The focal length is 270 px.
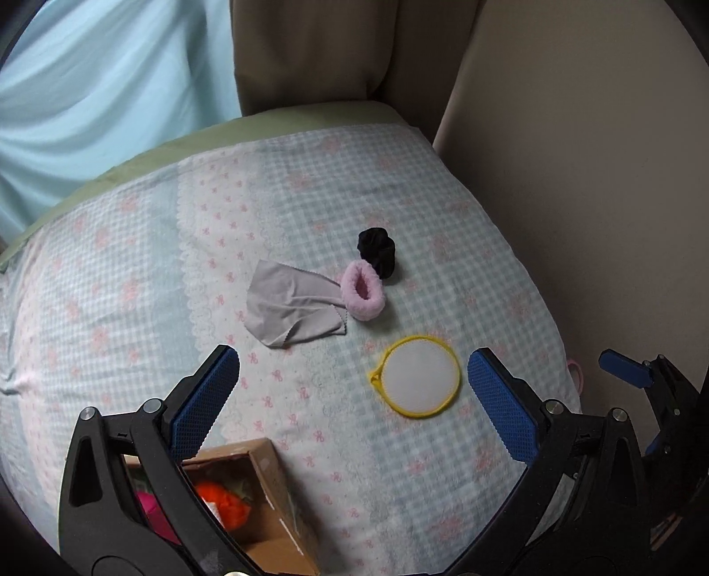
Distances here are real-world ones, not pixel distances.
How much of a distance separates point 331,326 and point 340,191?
23.6 cm

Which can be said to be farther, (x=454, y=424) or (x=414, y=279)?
(x=414, y=279)

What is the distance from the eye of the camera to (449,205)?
1.555ft

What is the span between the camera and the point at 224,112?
0.679 meters

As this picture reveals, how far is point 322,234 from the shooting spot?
0.421 meters

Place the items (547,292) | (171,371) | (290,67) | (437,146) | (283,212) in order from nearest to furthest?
1. (171,371)
2. (283,212)
3. (290,67)
4. (547,292)
5. (437,146)

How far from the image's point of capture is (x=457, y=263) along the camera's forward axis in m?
0.423

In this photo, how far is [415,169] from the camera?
506 mm

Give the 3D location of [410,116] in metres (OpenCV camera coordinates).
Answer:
(0.159, -0.449, 0.692)

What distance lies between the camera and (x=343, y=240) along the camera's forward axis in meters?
0.419

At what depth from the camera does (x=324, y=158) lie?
0.492 metres

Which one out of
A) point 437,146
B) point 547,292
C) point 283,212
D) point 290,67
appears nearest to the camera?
point 283,212

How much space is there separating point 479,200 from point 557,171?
273mm

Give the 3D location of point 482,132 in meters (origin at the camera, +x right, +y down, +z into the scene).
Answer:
(0.327, -0.357, 0.583)

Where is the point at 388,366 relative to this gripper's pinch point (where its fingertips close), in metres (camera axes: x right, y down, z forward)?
(0.042, 0.086, 0.199)

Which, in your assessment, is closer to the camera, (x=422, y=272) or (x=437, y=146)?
(x=422, y=272)

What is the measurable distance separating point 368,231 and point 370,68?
1.479 ft

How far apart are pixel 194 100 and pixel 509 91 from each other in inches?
34.06

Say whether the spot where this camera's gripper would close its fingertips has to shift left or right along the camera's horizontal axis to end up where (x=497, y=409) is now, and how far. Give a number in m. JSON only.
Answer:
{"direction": "right", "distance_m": 0.053}

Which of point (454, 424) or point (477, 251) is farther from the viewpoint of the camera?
point (477, 251)

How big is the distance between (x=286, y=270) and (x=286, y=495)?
301 mm

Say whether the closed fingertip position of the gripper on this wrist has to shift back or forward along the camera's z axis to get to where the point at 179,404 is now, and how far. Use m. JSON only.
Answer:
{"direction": "back", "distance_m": 0.063}

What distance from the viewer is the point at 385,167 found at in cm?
49.9

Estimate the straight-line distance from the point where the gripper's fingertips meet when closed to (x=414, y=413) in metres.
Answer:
0.241

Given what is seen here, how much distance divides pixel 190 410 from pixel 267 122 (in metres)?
0.628

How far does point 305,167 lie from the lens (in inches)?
18.82

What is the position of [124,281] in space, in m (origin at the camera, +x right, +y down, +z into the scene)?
(-0.393, 0.016, 0.341)
